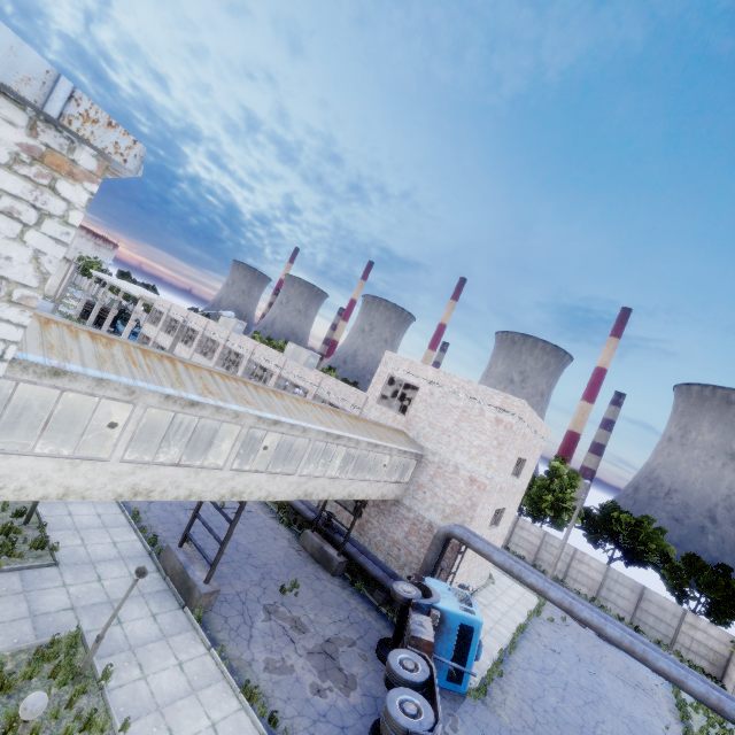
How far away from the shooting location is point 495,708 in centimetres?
1495

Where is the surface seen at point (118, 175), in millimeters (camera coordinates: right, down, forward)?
(-3740, -2893, 5527)

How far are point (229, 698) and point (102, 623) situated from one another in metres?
4.38

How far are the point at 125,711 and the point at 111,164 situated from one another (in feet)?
39.8

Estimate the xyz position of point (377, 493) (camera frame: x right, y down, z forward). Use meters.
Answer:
(0.51, 6.52, 19.05)

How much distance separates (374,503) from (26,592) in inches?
621

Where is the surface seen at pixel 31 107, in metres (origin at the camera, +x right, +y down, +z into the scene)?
(-3.93, -3.05, 4.30)

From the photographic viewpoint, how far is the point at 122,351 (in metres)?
9.16

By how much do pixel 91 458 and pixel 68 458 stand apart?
43 centimetres

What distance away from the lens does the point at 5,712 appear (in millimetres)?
7965

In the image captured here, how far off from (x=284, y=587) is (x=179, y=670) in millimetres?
5632

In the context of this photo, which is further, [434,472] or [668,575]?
[668,575]

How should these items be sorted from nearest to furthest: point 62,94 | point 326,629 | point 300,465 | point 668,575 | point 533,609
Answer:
point 62,94 → point 300,465 → point 326,629 → point 533,609 → point 668,575

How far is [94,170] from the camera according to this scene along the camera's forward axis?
16.2 feet

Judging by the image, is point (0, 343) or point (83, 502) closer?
point (0, 343)

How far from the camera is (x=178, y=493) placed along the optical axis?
409 inches

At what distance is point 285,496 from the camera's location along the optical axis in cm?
1381

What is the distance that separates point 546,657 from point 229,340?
33709 millimetres

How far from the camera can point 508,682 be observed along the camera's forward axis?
55.6 ft

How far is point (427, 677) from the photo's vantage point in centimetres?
1057

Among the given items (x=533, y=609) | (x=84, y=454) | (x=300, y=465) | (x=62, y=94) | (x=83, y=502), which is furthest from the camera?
(x=533, y=609)

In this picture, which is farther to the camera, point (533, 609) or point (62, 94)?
point (533, 609)

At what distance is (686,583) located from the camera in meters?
34.2
